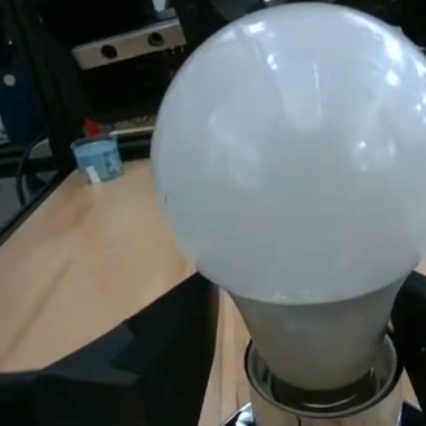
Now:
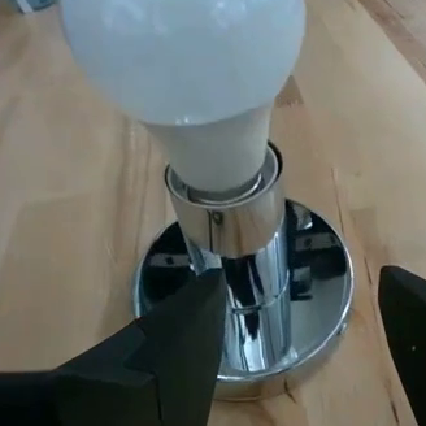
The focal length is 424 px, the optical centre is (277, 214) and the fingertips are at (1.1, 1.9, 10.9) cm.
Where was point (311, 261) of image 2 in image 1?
out of view
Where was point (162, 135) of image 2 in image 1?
[256, 313]
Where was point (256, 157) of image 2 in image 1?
[371, 348]
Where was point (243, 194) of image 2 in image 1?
[350, 396]
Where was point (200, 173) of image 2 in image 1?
[299, 368]
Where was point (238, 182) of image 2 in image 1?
[345, 380]
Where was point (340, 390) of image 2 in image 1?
out of view
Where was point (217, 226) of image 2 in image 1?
out of view
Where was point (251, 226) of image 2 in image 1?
out of view
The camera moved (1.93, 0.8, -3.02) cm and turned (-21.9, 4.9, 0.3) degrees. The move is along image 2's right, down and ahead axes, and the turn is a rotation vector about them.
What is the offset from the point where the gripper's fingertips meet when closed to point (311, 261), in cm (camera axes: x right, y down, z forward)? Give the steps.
Match in image 1: out of view, so can't triangulate
Depth by eye ≈ 18.9 cm
Right of the camera = (x − centre x) × depth ÷ focal length = (311 − 277) × 18.9 ÷ 424 = 1.5 cm
Down from the camera = (y − centre y) × depth ÷ focal length = (261 − 214) × 18.9 ÷ 424 = 2.1 cm
Offset = (right, down, depth) − fingertips = (1.5, 2.1, 18.9) − (1.1, 1.9, 10.9) = (0.4, 0.2, 8.0) cm
Would the fingertips close on that exact spot? no
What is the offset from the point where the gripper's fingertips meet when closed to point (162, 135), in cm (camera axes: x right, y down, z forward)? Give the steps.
Match in image 1: (256, 313)
Lens distortion: small
Corrected for the turn = (256, 313) rotated by (21.9, -4.9, -0.3) degrees = (220, 149)
Shift in x = 220 − 162 = 58 px
Pixels from centre = 220 − 277 = -57 px
Depth = (focal length × move right − pixels from centre × move ahead) ÷ shift = (424 × 1.93 − (-57) × (-3.02)) ÷ 58 = (818.32 − 172.14) ÷ 58 = 646.18 ÷ 58 = 11.1 cm
Right of the camera = (x − centre x) × depth ÷ focal length = (162 − 277) × 11.1 ÷ 424 = -3.0 cm
Down from the camera = (y − centre y) × depth ÷ focal length = (135 − 214) × 11.1 ÷ 424 = -2.1 cm
Offset = (right, down, depth) − fingertips = (-3.0, -2.1, 11.1) − (1.1, 1.9, 10.9) = (-4.1, -4.0, 0.2) cm
Would the fingertips close on that exact spot? no
